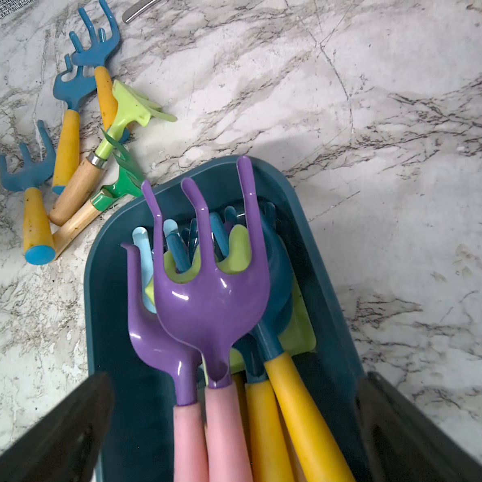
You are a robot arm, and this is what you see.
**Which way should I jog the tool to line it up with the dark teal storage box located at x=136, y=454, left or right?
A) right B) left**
B)

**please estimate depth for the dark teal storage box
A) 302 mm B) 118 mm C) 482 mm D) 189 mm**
D)

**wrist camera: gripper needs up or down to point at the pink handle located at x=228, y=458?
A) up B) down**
B)

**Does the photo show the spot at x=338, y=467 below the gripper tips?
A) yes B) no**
A)

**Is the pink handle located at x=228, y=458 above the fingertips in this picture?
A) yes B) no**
B)

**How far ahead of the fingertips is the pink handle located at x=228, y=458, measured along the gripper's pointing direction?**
15 mm.

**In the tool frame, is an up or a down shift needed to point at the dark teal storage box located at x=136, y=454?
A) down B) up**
A)

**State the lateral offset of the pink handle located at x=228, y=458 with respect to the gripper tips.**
Left: 3 mm.

